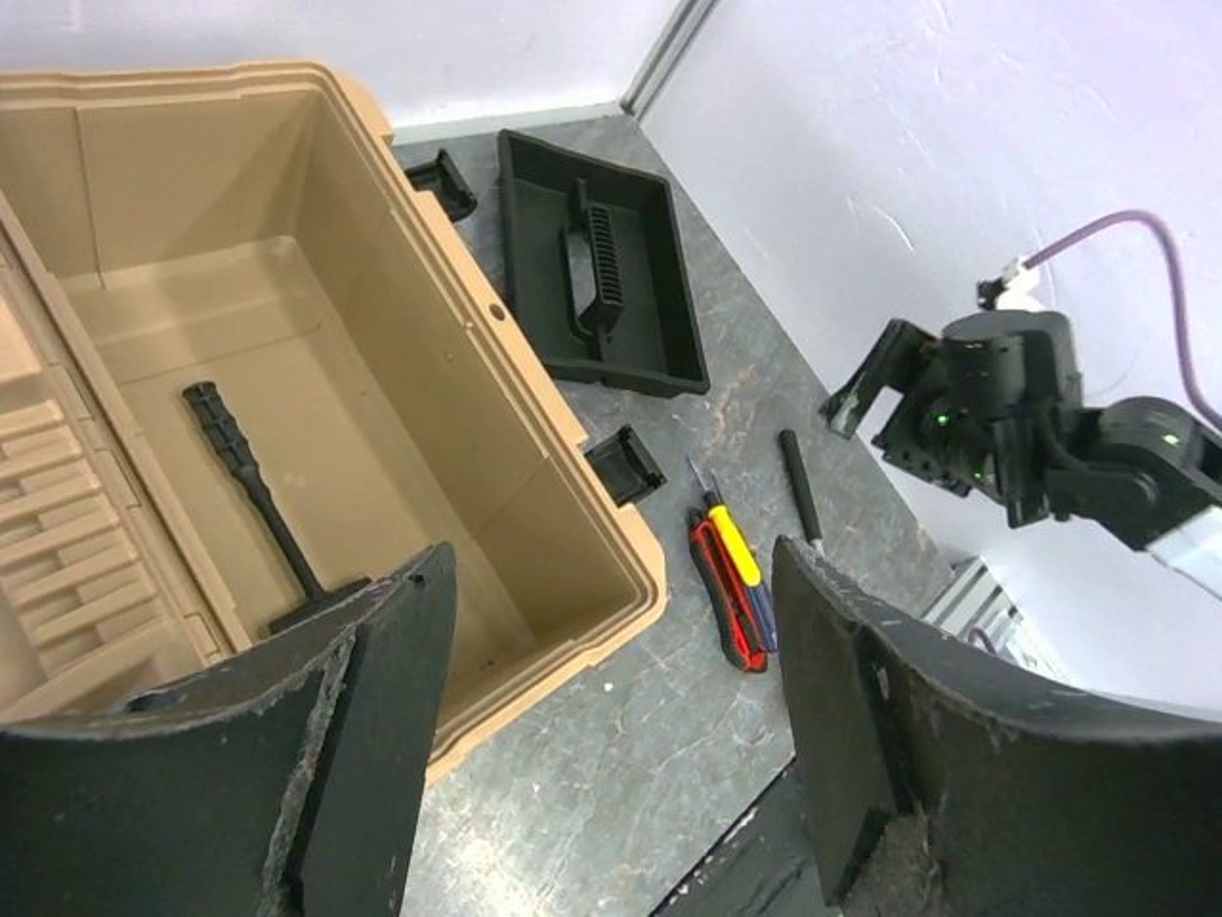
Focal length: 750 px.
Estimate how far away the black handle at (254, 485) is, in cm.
55.2
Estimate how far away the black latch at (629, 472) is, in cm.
52.6
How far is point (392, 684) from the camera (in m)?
0.11
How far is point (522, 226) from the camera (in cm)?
78.4
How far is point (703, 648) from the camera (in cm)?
67.0
